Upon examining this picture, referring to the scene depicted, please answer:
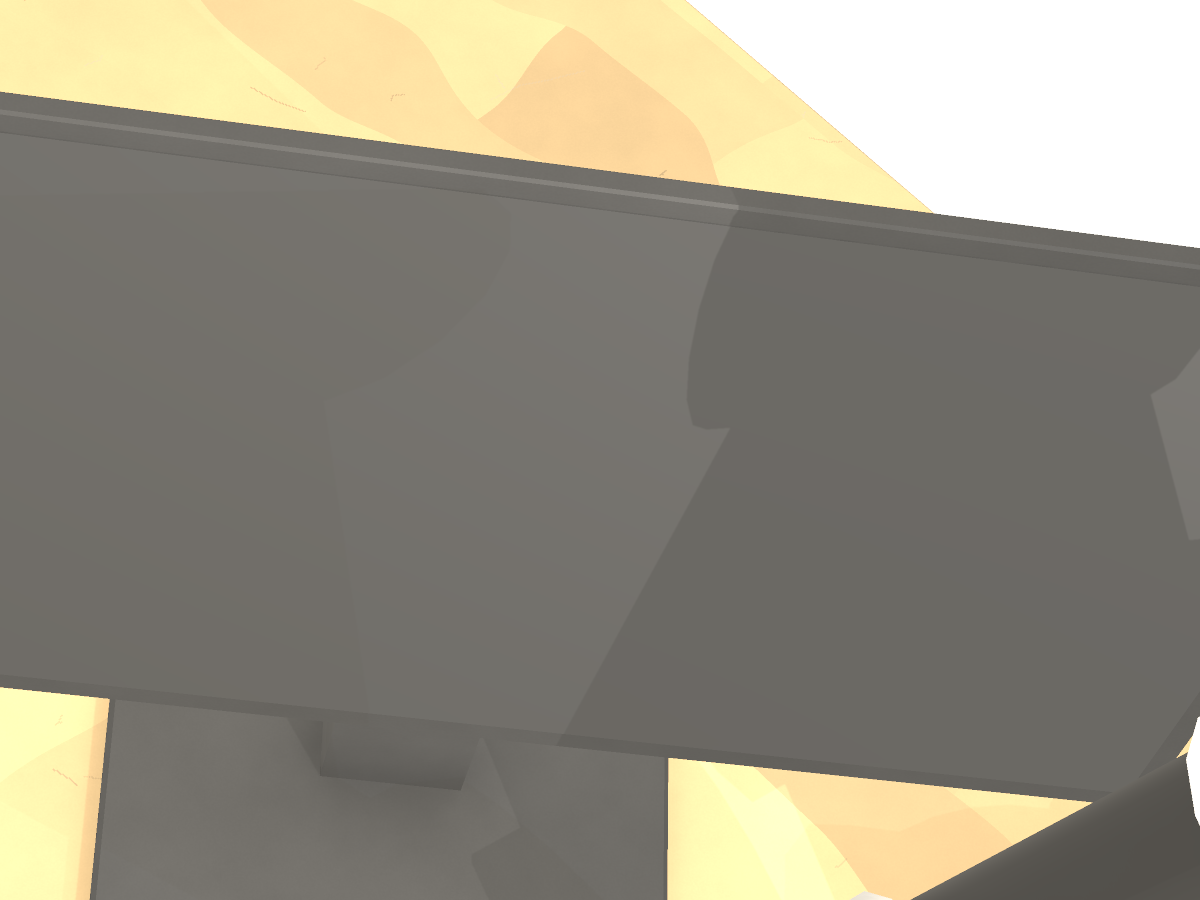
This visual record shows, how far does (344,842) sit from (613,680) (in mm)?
145

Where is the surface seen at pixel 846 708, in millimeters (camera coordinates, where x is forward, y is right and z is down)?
(1328, 90, 94)

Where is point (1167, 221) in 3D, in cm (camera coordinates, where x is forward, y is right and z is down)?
(265.1, 41.3, -16.6)

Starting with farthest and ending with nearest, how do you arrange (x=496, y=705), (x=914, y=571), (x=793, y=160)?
(x=793, y=160), (x=496, y=705), (x=914, y=571)

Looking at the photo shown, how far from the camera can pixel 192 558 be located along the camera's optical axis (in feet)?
4.080

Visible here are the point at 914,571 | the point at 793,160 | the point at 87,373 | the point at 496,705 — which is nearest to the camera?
the point at 87,373

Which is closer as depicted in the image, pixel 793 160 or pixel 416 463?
pixel 416 463

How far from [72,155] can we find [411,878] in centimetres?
42.7

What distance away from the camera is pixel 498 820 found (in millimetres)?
1408

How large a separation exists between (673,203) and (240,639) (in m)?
0.304

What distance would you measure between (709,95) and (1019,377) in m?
0.513

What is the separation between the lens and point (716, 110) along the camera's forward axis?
162.4 cm

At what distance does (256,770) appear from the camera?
1.399 m

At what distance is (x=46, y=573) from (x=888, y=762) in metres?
0.326

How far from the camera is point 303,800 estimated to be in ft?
4.580

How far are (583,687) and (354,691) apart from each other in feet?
0.273

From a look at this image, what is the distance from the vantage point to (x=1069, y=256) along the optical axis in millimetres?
1085

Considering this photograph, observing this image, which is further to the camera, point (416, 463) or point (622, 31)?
point (622, 31)

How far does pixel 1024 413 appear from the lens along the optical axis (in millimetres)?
1157

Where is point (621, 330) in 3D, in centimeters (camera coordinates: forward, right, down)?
(112.1, 0.7, -3.7)

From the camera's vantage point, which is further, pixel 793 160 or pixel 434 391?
pixel 793 160

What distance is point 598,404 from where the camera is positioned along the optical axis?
3.796ft

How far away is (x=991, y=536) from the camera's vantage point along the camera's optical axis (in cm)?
122.2
